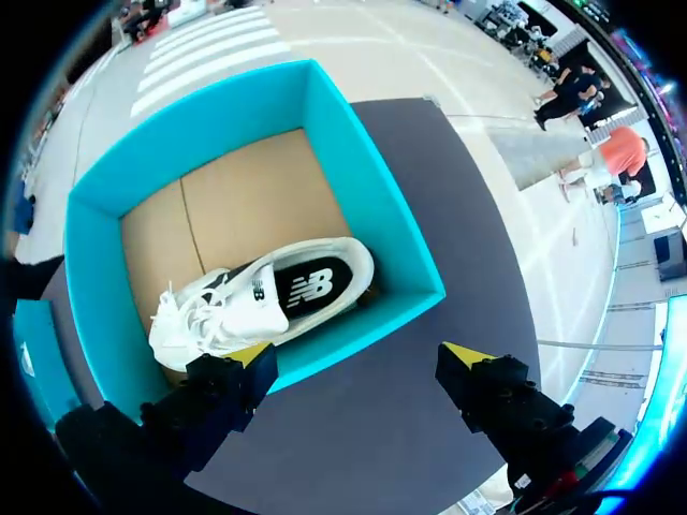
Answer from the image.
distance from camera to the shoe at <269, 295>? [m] Approximately 0.169 metres
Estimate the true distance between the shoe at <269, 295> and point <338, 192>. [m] Approximately 0.177 metres
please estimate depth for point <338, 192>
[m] Approximately 0.291 metres
